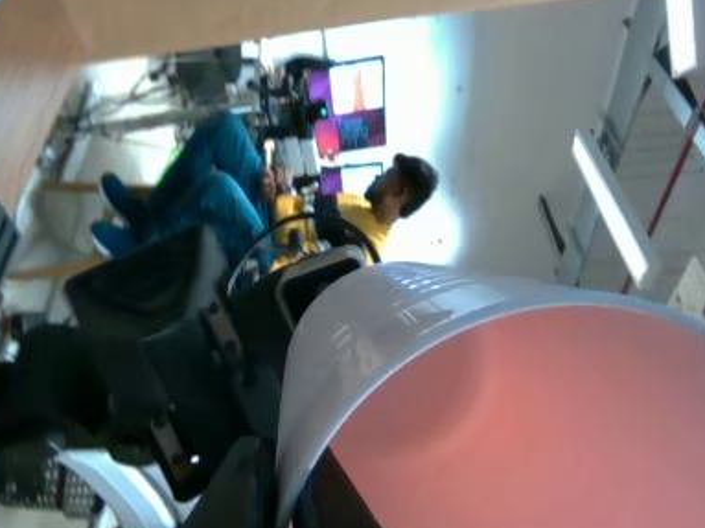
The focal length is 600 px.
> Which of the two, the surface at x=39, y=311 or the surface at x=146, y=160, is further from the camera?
The surface at x=146, y=160
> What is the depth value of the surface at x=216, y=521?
6.4 cm
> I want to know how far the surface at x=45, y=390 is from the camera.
36.0 cm
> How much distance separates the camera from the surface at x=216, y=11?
78.5 cm
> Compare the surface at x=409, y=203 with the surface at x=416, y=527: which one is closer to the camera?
The surface at x=416, y=527
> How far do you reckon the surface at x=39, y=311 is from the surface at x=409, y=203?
149.5 cm
